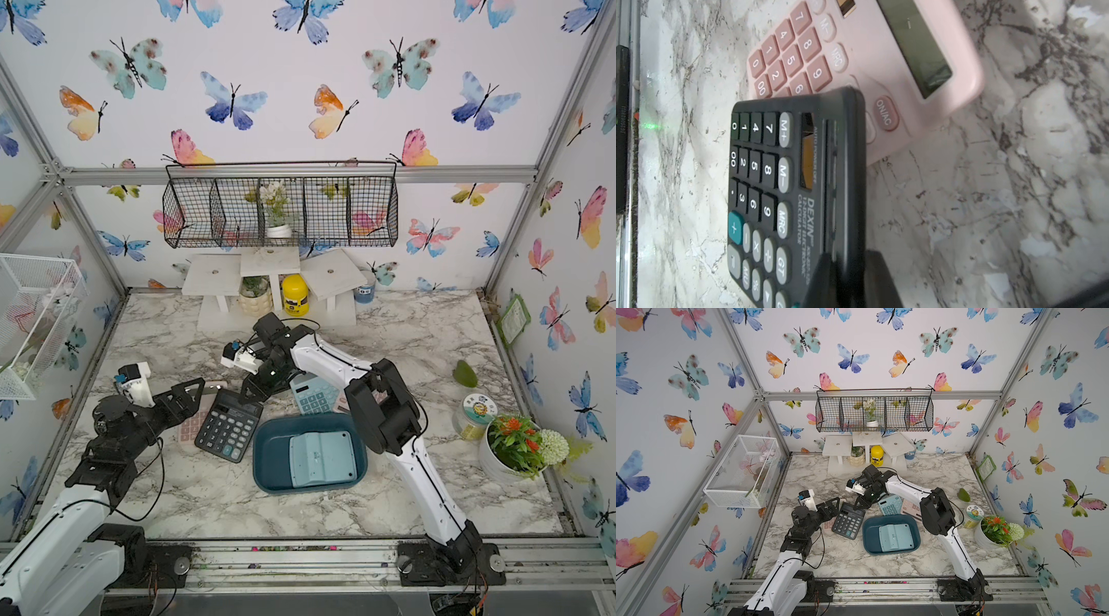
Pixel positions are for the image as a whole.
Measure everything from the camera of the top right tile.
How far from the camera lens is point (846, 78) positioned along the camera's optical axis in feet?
0.47

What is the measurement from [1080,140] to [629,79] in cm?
43.5

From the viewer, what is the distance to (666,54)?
27.1cm

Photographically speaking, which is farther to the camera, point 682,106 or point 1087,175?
point 682,106

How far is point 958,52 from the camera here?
10.2 centimetres

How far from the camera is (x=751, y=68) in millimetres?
190

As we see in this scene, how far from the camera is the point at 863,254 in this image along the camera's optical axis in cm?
8.6

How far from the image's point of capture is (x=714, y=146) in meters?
0.22

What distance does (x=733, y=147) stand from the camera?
170 millimetres

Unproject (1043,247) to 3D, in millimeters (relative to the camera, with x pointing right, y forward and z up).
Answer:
(79, 125, -37)

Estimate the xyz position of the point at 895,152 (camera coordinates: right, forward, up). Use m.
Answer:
(0.019, 0.155, 0.001)

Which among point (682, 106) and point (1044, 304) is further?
point (682, 106)

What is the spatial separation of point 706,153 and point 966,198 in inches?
8.43

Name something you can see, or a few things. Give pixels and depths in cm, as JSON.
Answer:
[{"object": "black Dexin calculator", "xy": [793, 197], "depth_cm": 12.0}, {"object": "pink calculator", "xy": [872, 32], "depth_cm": 13.0}]

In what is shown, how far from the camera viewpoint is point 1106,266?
117mm

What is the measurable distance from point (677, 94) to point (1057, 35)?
1.039ft

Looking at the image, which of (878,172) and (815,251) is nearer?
(815,251)

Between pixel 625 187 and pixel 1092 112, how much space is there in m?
0.40
